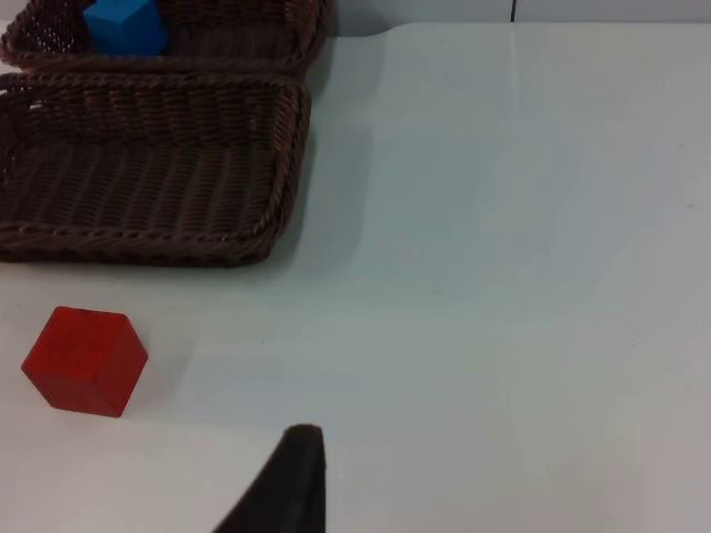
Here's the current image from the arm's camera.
The real width of the red cube seen at column 83, row 361 is roughly 65 millimetres.
The depth of the red cube seen at column 83, row 361 is 410 millimetres.
